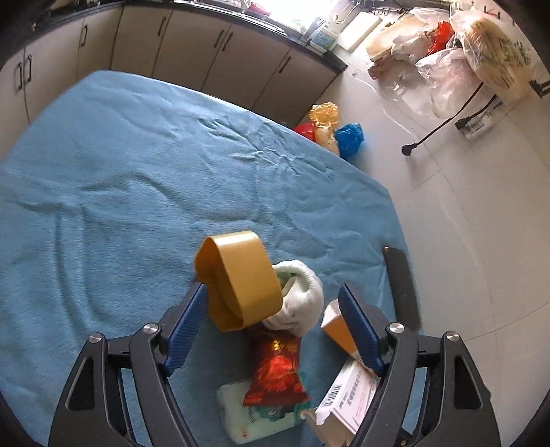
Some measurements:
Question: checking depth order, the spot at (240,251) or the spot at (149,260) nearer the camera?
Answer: The spot at (240,251)

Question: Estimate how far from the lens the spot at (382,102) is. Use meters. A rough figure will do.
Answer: 0.67 m

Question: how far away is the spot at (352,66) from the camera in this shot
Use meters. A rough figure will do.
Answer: 0.88 m

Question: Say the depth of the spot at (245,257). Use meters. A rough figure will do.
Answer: 0.12 m

